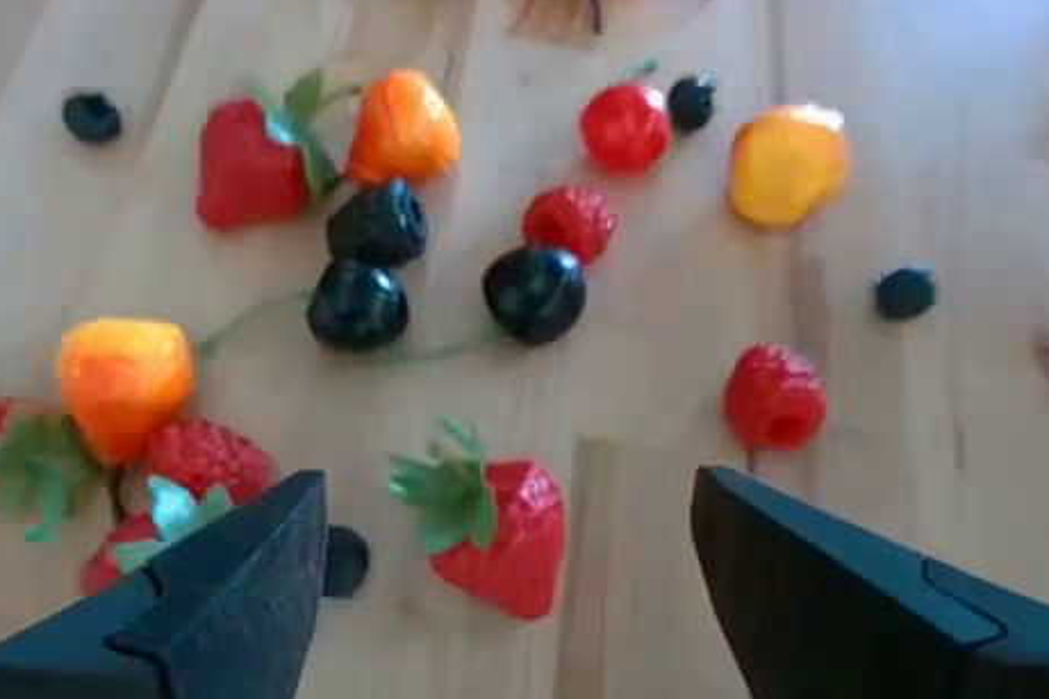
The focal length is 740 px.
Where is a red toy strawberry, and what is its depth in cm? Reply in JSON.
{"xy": [485, 502], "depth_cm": 14.7}
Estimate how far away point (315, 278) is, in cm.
19.8
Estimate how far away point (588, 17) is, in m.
0.240
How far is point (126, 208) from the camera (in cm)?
20.4
